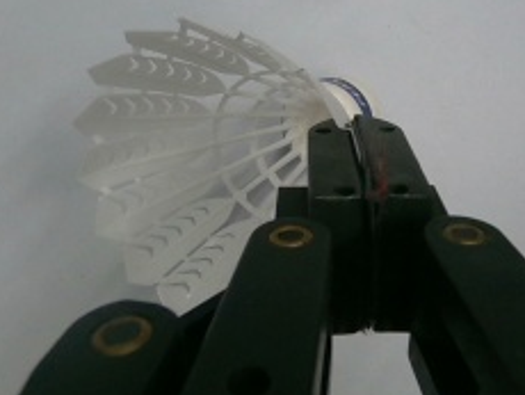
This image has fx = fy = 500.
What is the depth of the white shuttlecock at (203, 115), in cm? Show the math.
Real size: about 6.5 cm
Edges: (121, 243), (254, 37)
Size in the image = sqrt((254 - 121)^2 + (243 - 37)^2) = 245 px
Depth = focal length * real size / size in the image = 500 * 6.5 / 245 = 13.3 cm
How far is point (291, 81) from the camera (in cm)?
14.0
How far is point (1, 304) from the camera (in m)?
0.127
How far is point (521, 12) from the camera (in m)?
0.190
